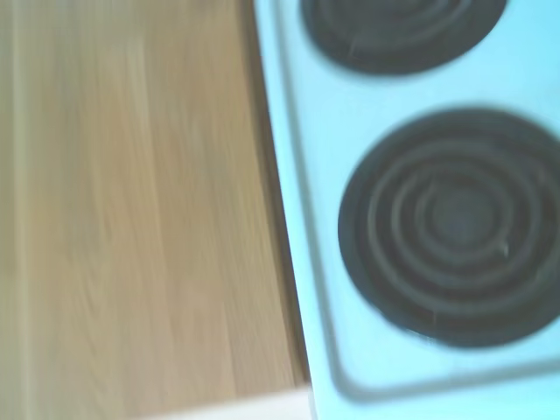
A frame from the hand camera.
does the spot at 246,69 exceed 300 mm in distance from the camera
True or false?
True.
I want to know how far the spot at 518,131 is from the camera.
Estimated at 414 mm.
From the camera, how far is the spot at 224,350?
The depth is 436 mm.
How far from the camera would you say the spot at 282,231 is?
The spot at 282,231 sits about 452 mm away.
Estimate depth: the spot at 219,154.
I'd say 481 mm.
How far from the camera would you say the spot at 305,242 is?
Somewhere near 439 mm.
